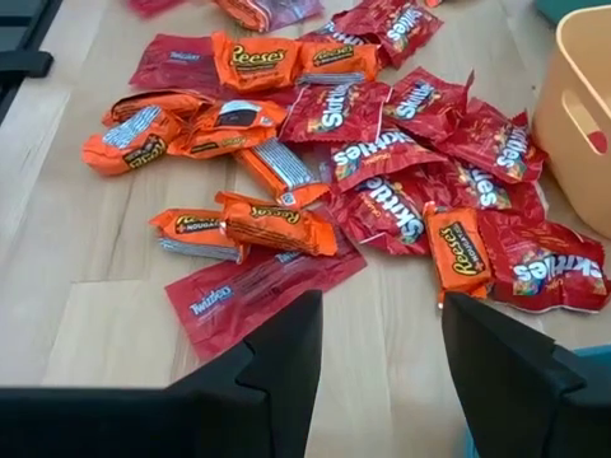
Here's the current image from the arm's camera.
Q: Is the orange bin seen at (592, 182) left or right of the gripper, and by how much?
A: 5.4 inches to the right to line up with the orange bin seen at (592, 182).
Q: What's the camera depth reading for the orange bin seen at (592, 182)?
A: Roughly 9.7 inches from the viewpoint.
